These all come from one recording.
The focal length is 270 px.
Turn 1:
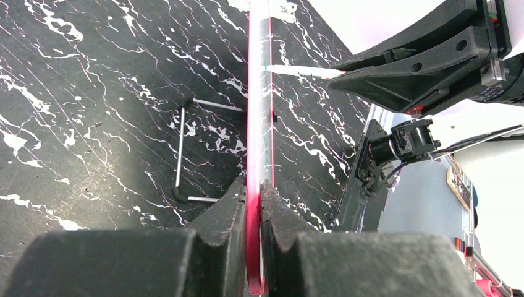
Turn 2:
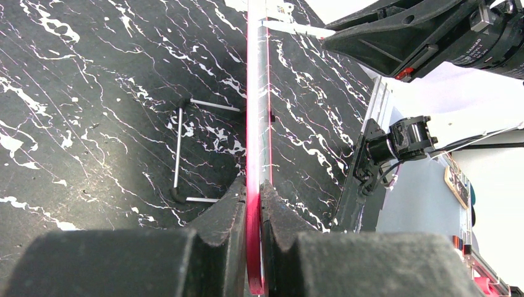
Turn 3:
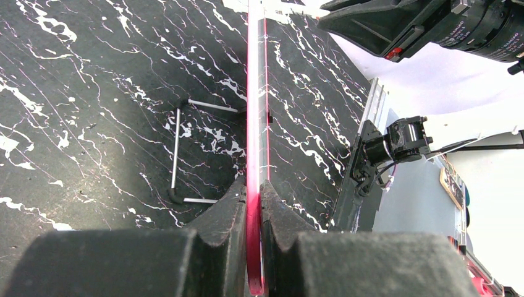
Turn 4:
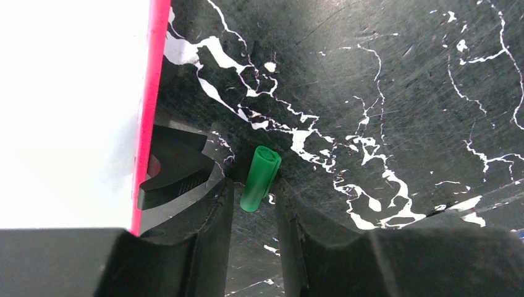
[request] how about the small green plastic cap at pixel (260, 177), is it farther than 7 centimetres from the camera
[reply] Yep.
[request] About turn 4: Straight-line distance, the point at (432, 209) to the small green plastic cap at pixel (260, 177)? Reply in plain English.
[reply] Roughly 11.7 centimetres.
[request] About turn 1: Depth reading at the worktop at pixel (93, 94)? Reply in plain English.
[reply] About 33.4 centimetres.
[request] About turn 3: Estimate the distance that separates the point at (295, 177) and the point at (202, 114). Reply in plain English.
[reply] My estimate is 20.5 centimetres.
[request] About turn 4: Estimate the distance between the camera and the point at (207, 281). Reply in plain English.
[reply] I'd estimate 7.0 centimetres.
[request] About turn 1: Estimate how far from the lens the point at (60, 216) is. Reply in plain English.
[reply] 28.1 centimetres.
